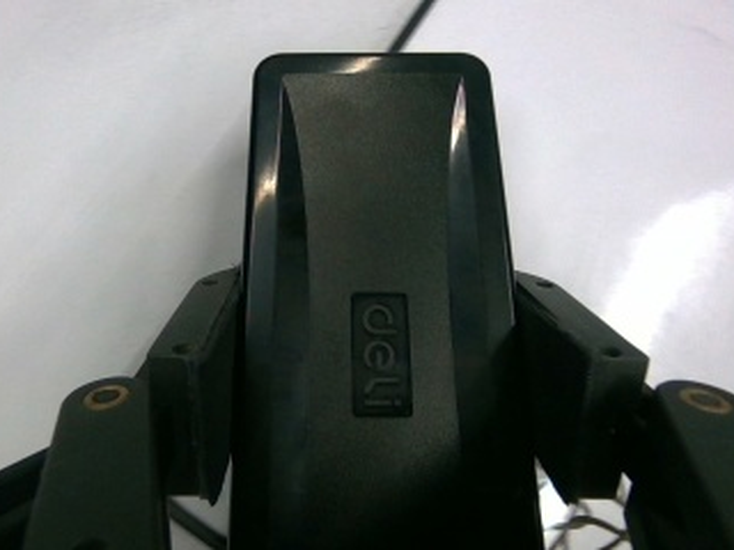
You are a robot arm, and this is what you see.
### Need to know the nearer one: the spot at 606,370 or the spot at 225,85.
The spot at 606,370 is closest.

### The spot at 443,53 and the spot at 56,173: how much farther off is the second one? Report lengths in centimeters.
3.5 centimeters.

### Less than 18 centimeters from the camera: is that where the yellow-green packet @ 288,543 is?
I can't spot any yellow-green packet.

